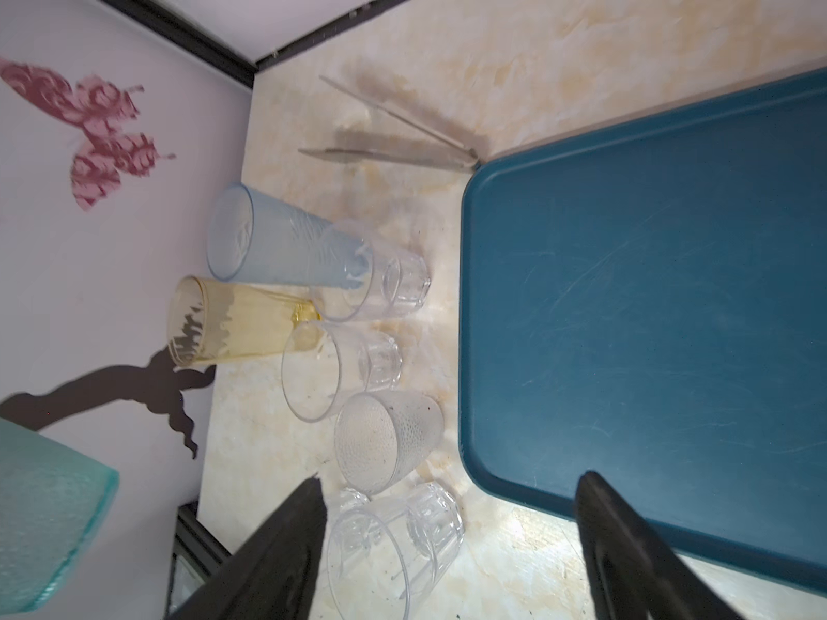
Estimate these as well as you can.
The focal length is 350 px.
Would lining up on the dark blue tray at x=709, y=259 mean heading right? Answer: yes
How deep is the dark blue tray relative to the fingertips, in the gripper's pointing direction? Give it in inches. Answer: 6.1 in
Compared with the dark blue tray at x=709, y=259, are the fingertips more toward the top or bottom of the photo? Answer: bottom
